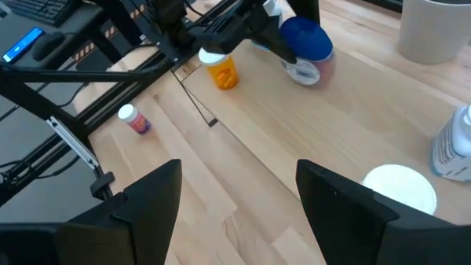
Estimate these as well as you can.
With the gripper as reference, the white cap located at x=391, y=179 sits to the right.
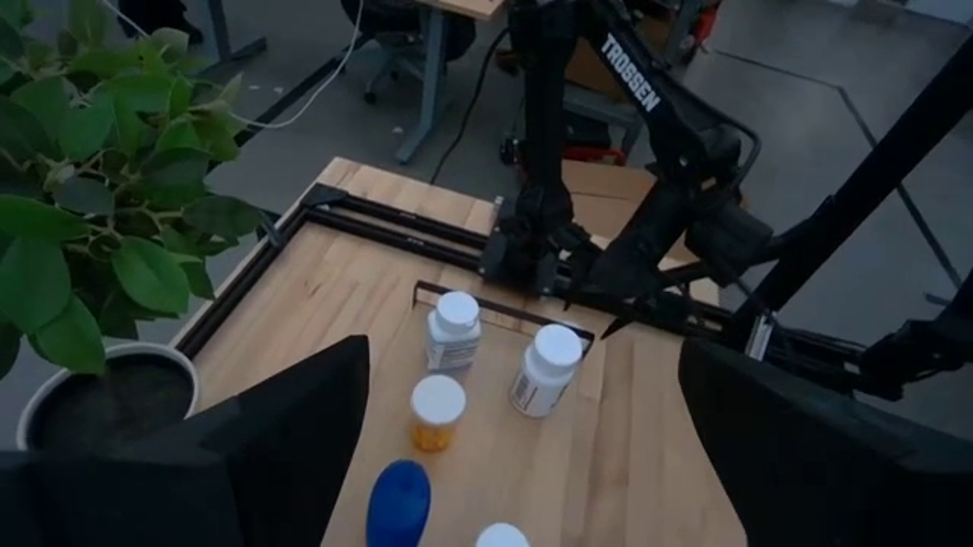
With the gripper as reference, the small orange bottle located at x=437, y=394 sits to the left.
